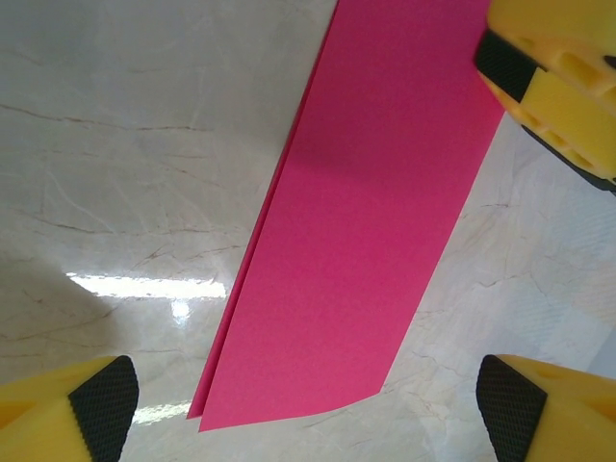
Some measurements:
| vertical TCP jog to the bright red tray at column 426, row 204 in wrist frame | not in the image |
